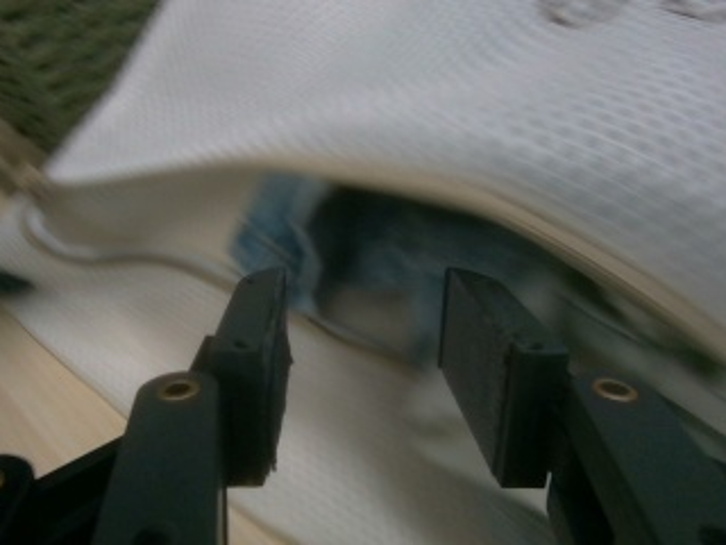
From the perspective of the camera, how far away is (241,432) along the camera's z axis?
0.073 m

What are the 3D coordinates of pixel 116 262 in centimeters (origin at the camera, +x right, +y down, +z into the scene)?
(-11.0, -0.5, 21.1)

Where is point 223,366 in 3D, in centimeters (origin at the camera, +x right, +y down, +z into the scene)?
(-2.1, 1.4, 7.2)

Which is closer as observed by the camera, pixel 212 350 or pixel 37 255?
pixel 212 350

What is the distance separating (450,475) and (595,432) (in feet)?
0.419

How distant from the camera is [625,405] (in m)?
0.069

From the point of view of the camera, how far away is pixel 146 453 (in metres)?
0.055

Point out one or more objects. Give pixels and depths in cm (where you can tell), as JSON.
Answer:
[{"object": "basket", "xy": [32, 57], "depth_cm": 19.3}, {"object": "blue garment", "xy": [373, 244]}]

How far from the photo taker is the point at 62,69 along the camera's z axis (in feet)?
0.671

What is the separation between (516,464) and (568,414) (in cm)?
1.3

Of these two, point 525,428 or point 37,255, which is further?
point 37,255

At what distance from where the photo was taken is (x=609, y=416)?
2.60 inches

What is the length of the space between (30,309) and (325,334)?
5.43 inches

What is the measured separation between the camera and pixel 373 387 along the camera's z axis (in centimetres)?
19.6

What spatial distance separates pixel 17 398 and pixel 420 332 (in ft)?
0.571

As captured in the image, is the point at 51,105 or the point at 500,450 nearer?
the point at 500,450

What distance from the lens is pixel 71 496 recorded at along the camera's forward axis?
0.192 feet

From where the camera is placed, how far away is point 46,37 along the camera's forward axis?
19.4 centimetres
